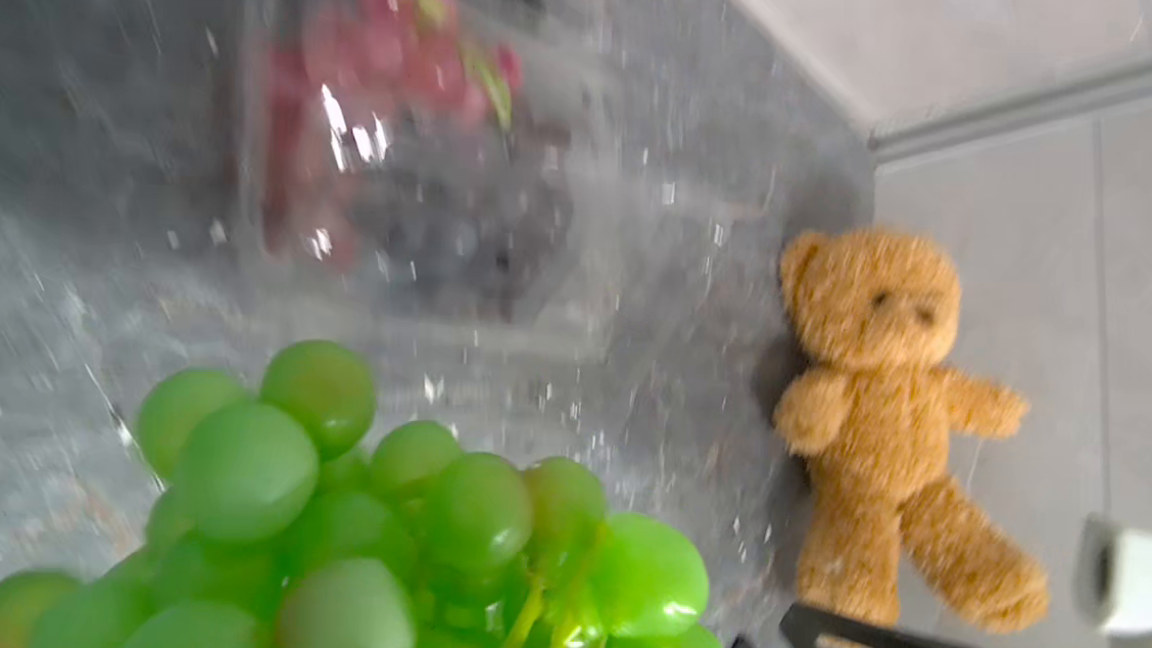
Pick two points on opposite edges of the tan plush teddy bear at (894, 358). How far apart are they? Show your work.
True size ≈ 24.9 cm
Endpoints: (880, 230), (917, 567)
Size in the image = √((917 − 880)² + (567 − 230)²) = 339 px
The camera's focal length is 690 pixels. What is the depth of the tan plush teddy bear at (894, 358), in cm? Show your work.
Depth = focal length × true size ÷ size in the image = 690 × 24.9 ÷ 339 = 50.7 cm
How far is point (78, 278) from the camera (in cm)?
23.3
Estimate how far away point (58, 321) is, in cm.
22.9
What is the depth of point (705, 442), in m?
0.481
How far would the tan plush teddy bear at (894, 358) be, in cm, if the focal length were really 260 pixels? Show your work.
Depth = focal length × true size ÷ size in the image = 260 × 24.9 ÷ 339 = 19.1 cm
